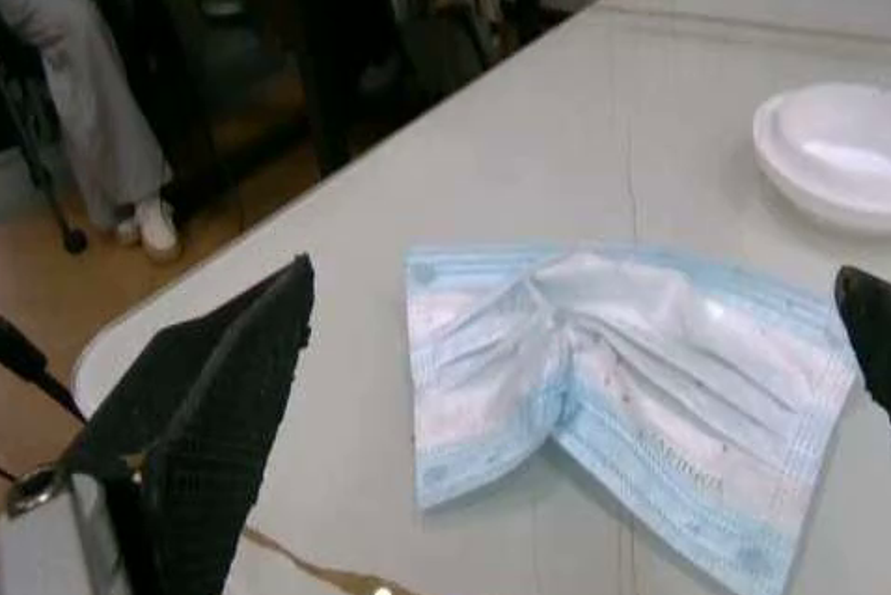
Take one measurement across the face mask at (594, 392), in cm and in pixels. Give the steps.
Real size ≈ 13.8 cm
Opposite edges: (411, 337), (820, 461)
Size in pixels = sqrt((820 - 411)^2 + (461 - 337)^2) = 427 px
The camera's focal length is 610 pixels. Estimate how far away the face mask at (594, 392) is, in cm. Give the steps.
Distance = focal length * real size / size in pixels = 610 * 13.8 / 427 = 19.7 cm
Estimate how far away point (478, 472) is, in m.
0.182
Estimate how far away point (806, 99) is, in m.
0.295
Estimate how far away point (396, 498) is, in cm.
18.1
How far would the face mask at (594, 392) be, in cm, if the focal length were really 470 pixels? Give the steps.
Distance = focal length * real size / size in pixels = 470 * 13.8 / 427 = 15.2 cm
